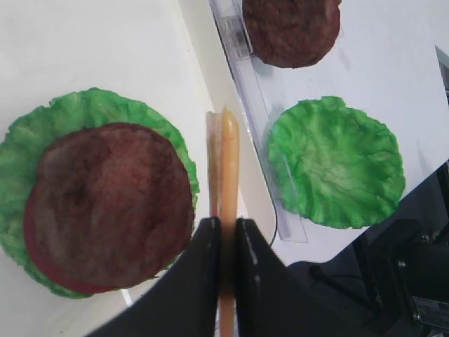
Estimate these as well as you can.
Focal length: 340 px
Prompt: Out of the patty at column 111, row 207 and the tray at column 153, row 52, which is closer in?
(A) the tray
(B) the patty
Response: (B) the patty

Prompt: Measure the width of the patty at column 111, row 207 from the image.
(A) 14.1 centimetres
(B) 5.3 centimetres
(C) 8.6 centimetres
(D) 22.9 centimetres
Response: (C) 8.6 centimetres

